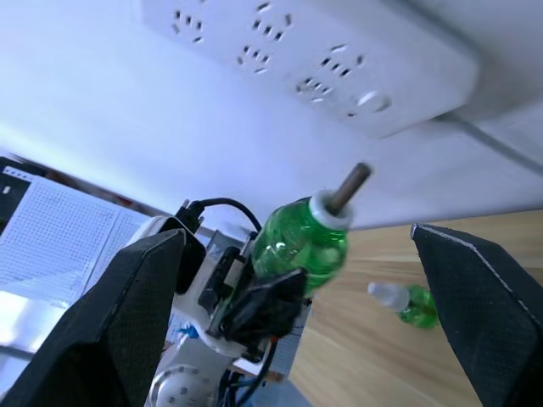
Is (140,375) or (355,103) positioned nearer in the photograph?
(140,375)

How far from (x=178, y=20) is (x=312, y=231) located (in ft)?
0.465

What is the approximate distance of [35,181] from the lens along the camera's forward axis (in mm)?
1135

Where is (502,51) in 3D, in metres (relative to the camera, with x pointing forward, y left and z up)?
(0.170, -0.120, 0.078)

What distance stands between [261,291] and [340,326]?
0.449 metres

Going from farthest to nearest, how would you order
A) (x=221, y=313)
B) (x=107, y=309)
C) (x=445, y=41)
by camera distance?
(x=221, y=313), (x=445, y=41), (x=107, y=309)

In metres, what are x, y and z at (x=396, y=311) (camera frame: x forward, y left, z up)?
(0.341, -0.128, -0.114)

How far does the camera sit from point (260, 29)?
6.92 inches

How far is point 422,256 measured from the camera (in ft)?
0.335

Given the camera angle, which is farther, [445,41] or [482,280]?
[445,41]

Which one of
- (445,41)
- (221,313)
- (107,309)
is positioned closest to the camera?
(107,309)

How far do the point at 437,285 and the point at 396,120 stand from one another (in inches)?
5.97

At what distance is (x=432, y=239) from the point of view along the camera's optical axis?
0.095m

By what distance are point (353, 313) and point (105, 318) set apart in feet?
1.836

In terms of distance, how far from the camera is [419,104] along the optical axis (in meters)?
0.197

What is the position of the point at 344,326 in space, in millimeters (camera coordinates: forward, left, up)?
(575, -126, -217)

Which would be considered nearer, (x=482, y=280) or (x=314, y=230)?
(x=482, y=280)

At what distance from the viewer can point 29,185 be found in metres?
1.128

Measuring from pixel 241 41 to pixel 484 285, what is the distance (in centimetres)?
17.3

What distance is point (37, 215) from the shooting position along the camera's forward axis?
1132 mm

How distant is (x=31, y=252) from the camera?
1122 mm

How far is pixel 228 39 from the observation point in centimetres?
19.1

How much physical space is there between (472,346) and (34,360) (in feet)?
0.289
